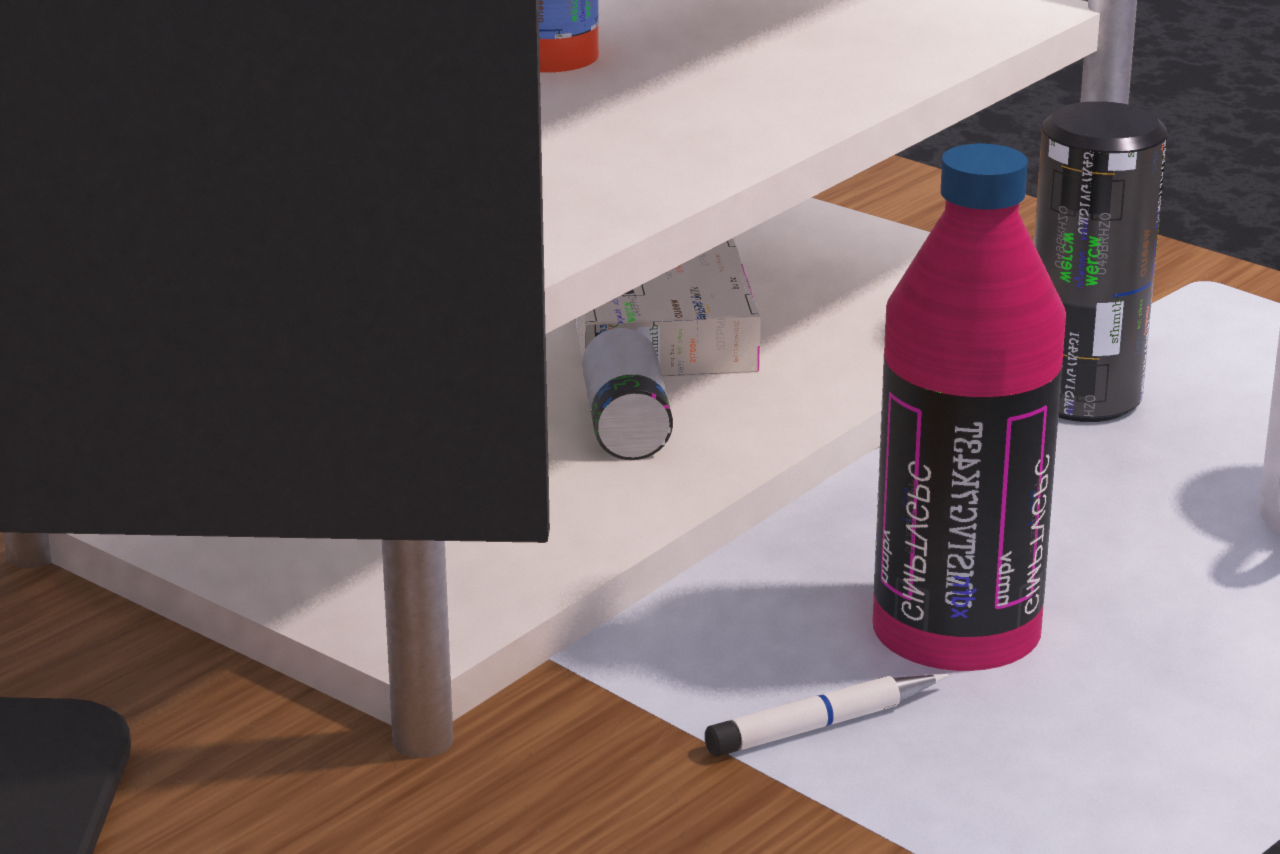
The camera is separated from the bottle at pixel (969, 428) by 37.5 inches.
From the lens, the marker at pixel (813, 713) is about 37.7 inches away.
In camera coordinates, the can at pixel (1101, 247) has a depth of 44.8 inches.
From where the picture was taken, the point at (14, 738) is about 37.2 inches away.
The depth gap between the point at (813, 698) and the farther point at (694, 72) is 6.9 inches.
